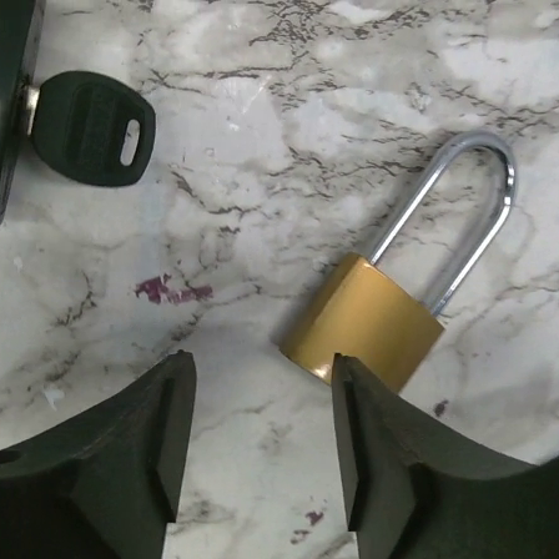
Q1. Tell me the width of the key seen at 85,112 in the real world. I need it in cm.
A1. 2.9 centimeters or so.

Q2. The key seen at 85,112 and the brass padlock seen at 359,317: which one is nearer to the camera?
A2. It looks like the key is nearer.

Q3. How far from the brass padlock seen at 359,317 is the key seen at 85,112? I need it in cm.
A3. They're about 10.9 centimeters apart.

